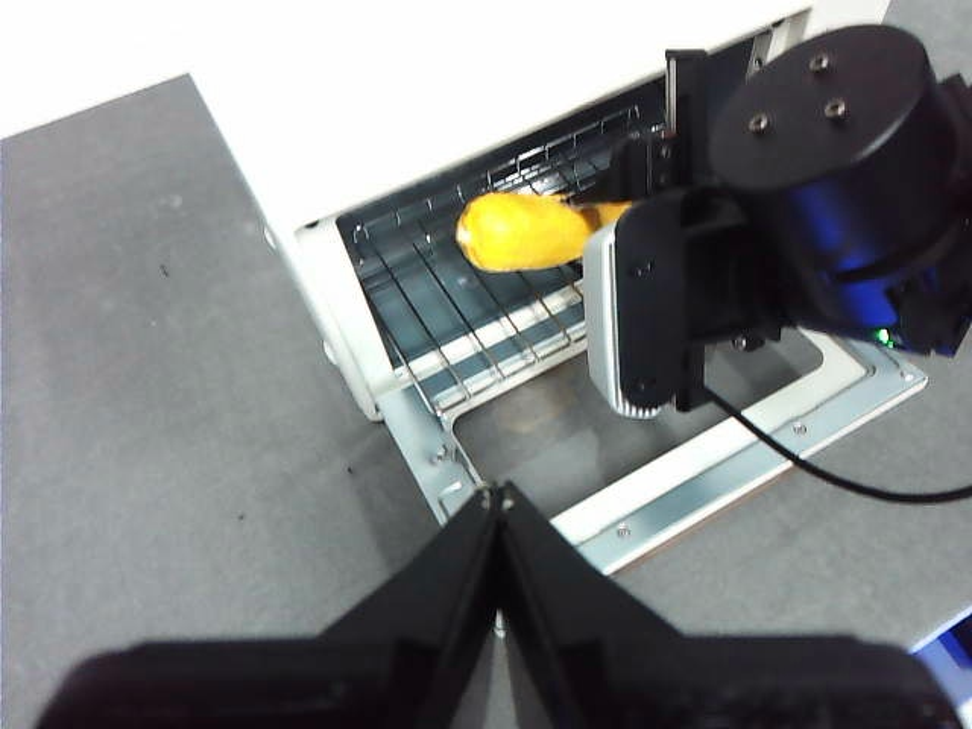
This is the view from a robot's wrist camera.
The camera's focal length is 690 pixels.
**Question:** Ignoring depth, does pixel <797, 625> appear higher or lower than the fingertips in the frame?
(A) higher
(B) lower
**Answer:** B

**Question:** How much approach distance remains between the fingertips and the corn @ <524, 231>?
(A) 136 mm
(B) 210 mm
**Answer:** B

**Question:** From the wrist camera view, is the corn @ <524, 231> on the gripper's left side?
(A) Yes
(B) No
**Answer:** B

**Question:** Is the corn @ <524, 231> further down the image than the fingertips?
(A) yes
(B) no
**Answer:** B

